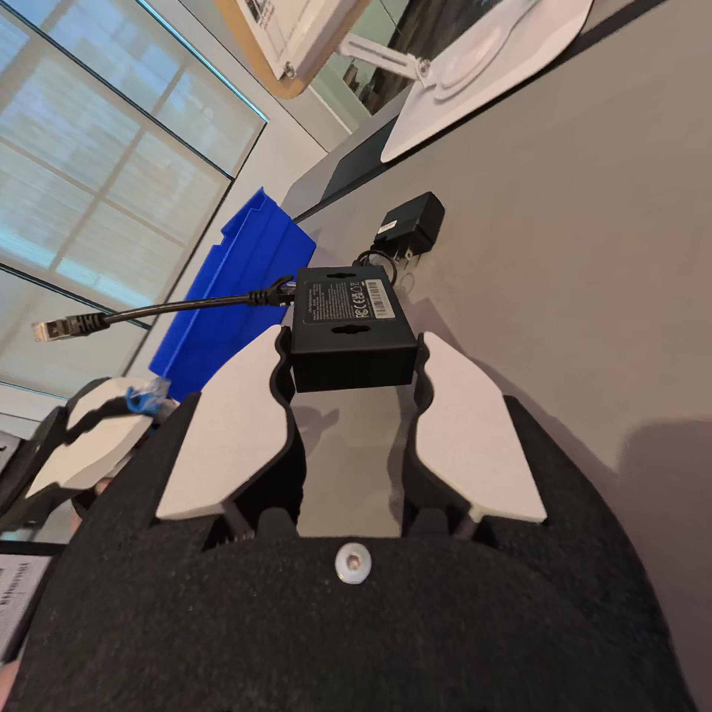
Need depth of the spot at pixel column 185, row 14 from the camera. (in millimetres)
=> Roughly 2450mm.
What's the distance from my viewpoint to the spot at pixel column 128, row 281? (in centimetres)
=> Roughly 241.1cm.
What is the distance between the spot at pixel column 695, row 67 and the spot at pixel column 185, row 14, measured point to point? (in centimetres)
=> It comes to 384.6cm.
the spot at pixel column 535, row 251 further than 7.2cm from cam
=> Yes.
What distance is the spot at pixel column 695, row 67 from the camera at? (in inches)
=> Looks like 6.0in.
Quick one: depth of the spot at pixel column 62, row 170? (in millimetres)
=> It's about 2152mm away.
